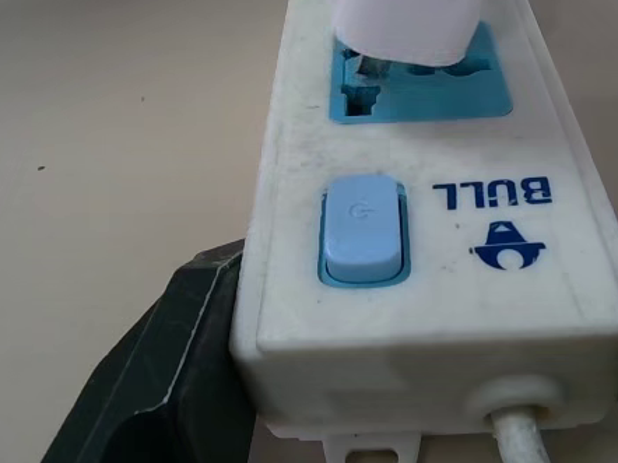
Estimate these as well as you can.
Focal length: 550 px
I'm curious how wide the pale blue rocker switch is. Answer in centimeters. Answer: 1.2 cm
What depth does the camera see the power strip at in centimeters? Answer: 7.8 cm
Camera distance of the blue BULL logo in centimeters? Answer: 7.9 cm
